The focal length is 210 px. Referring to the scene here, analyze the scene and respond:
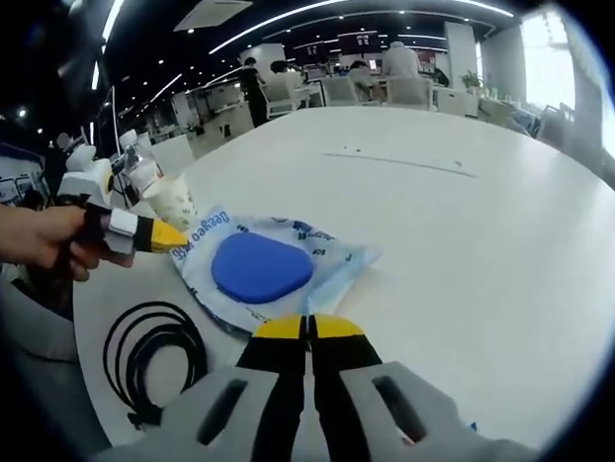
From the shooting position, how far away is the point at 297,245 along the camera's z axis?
202 mm

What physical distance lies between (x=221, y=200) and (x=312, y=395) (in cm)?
31.1

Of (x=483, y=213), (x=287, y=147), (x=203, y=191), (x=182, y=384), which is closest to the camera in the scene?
(x=182, y=384)

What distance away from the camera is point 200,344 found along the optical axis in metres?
0.12

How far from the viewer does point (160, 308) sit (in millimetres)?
176

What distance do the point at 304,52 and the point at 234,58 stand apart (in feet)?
9.61

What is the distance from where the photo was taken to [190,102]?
4295 millimetres

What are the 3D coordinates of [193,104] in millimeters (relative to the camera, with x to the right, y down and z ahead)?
(-3178, -3490, 4373)

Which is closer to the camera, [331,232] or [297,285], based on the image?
[297,285]

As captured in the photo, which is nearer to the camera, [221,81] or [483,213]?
[483,213]

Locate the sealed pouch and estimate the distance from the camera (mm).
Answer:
(270, 273), 175 mm

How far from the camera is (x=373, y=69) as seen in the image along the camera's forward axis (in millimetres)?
2190

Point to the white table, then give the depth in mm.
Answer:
[464,222], 191 mm

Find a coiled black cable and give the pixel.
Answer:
[151, 354]

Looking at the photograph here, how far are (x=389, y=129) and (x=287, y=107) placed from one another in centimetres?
245.8

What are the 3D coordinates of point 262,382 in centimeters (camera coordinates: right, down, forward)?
(-1.5, 5.0, 5.4)

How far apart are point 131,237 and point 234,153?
437 millimetres

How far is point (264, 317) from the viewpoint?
146 mm

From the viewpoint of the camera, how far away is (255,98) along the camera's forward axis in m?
2.92

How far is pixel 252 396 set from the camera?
0.05m
